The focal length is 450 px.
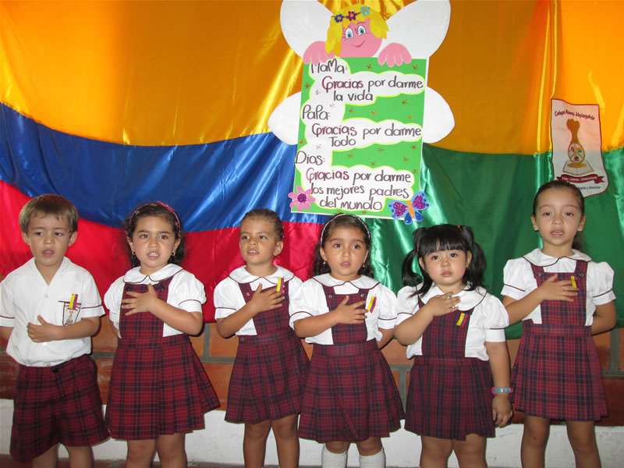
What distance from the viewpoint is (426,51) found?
2.14 metres

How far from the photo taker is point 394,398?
6.11 ft

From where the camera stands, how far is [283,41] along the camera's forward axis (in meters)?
2.22

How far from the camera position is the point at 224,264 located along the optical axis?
7.27 feet

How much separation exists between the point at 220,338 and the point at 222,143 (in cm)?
99

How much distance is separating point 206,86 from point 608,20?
193 centimetres

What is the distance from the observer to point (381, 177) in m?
2.15

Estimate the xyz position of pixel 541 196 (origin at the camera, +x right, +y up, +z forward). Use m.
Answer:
(0.99, 0.16, 1.94)

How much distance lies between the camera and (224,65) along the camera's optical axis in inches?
88.7

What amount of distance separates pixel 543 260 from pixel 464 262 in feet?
1.28

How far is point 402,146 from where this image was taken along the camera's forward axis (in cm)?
214

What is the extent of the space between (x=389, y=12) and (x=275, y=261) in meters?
1.32

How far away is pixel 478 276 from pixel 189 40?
71.4 inches

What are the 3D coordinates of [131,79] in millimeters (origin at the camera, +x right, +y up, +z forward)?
(-927, 791, 2307)

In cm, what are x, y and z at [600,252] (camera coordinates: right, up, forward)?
(133, -8, 206)

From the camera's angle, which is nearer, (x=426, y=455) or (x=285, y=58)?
(x=426, y=455)

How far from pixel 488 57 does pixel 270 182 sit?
1.20 meters

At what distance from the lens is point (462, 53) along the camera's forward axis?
7.01ft

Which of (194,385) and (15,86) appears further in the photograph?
(15,86)

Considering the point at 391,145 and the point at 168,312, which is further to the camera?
the point at 391,145

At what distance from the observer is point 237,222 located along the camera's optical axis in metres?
2.21
